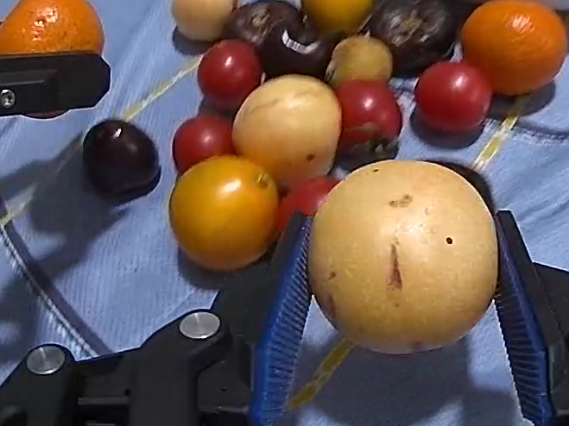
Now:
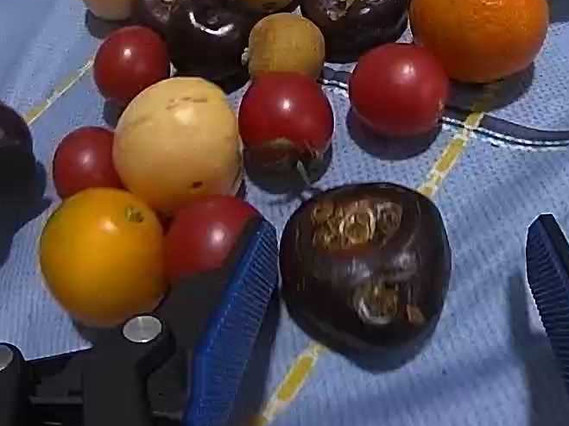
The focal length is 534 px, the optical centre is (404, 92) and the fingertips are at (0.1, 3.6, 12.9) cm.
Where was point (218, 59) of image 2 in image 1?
[306, 71]
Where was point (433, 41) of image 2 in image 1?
[479, 61]
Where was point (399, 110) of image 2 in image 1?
[454, 111]
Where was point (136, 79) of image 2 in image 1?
[235, 83]
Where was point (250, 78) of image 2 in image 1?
[335, 85]
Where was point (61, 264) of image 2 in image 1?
[190, 214]
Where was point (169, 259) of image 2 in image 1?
[280, 218]
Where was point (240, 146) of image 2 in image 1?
[340, 130]
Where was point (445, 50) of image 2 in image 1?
[488, 67]
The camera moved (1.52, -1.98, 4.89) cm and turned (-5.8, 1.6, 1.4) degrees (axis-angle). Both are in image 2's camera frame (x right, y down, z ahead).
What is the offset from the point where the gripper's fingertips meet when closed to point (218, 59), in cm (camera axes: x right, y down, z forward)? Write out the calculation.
In image 1: (306, 71)
Lens distortion: too large to triangulate
Depth ≈ 17.7 cm
Right of the camera ≈ -6.4 cm
Down from the camera ≈ -1.1 cm
Offset = (right, down, depth) - fingertips = (-6.4, -1.1, 17.7) - (0.1, 3.6, 12.9) = (-6.5, -4.7, 4.8) cm
Between the fingers? no
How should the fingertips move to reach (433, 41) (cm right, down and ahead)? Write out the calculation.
In image 1: (479, 61)
Lens distortion: small
With the camera's turn undone = (479, 61) rotated by (5.8, -1.6, -1.4) degrees = (463, 5)
Disparity in y = 5 - 41 = -36 px
Pixels from centre = 5 - 92 = -87 px
Depth = (focal length × move down - pixels from centre × move ahead) / disparity = (534 × (-1.98) - (-87) × 4.89) / (-36) = (-1057.32 - (-425.43)) / (-36) = -631.89 / (-36) = 17.6 cm
Right of the camera = (x - centre x) × depth / focal length = (433 - 404) × 17.6 / 534 = 1.0 cm
Down from the camera = (y - centre y) × depth / focal length = (41 - 92) × 17.6 / 534 = -1.7 cm
Offset = (right, down, depth) - fingertips = (1.0, -1.7, 17.6) - (0.1, 3.6, 12.9) = (0.9, -5.3, 4.7) cm
Between the fingers? no
